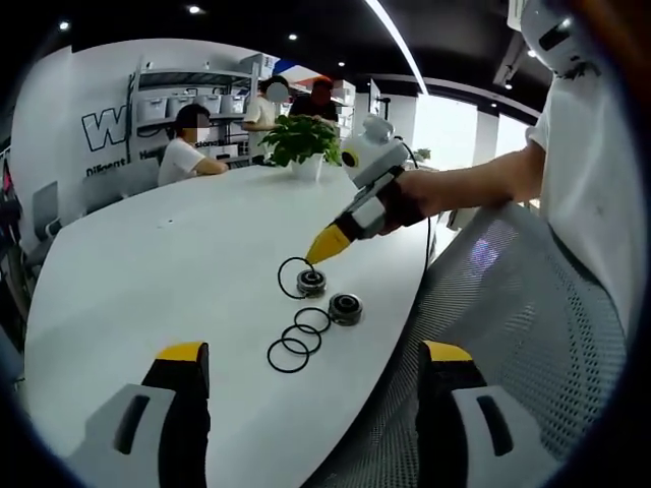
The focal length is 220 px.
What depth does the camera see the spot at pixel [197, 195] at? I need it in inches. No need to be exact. Somewhere near 27 inches.
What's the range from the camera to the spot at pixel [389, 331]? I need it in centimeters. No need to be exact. 24 centimeters from the camera.
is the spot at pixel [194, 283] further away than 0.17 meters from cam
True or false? true
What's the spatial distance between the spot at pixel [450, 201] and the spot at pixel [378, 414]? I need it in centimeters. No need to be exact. The distance is about 26 centimeters.
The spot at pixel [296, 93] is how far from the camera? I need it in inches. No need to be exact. Maybe 118 inches.
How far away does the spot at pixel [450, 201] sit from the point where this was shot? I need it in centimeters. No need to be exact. It's about 24 centimeters away.
